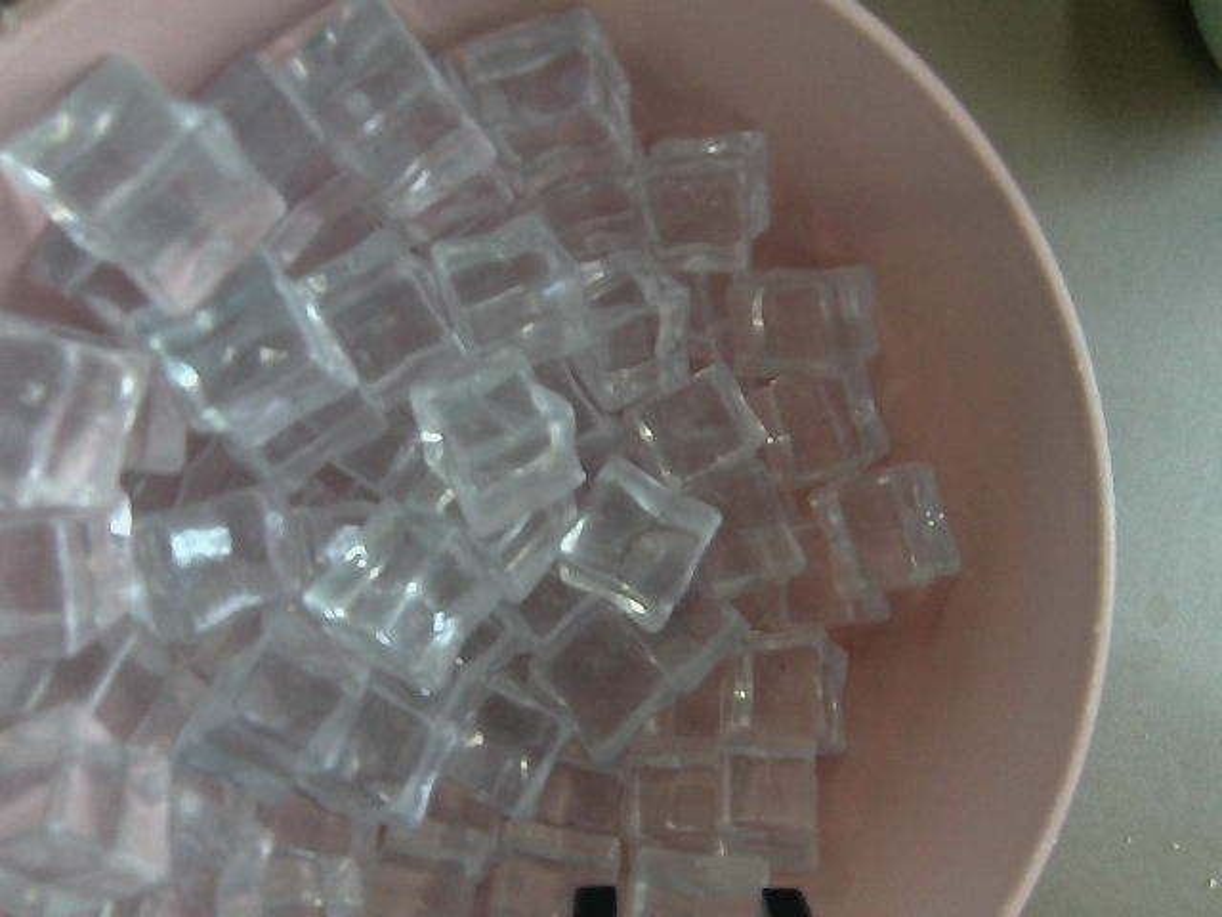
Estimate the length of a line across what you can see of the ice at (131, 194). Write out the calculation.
True size ≈ 2.5 cm
Endpoints: (81, 245), (212, 114)
Apparent size = √((212 − 81)² + (245 − 114)²) = 185 px
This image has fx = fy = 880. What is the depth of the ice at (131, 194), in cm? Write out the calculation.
Depth = focal length × true size / apparent size = 880 × 2.5 / 185 = 11.9 cm
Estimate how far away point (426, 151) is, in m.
0.144
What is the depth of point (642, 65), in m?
0.159
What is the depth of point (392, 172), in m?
0.144
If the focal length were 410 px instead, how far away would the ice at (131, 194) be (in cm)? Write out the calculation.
Depth = focal length × true size / apparent size = 410 × 2.5 / 185 = 5.5 cm
